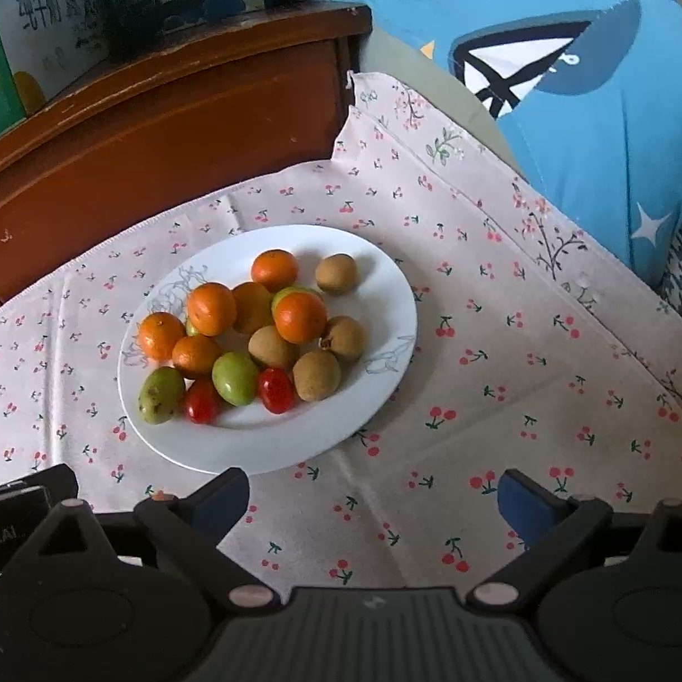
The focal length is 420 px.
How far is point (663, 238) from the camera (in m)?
0.177
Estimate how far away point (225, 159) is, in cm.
35.8
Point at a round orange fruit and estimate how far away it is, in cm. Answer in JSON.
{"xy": [209, 303], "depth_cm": 23.1}
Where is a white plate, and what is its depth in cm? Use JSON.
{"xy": [255, 440], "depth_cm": 22.5}
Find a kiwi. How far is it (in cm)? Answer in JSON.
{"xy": [317, 372], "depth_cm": 22.7}
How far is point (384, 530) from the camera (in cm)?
20.2
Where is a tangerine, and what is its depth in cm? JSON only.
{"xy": [299, 316], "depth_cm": 22.7}
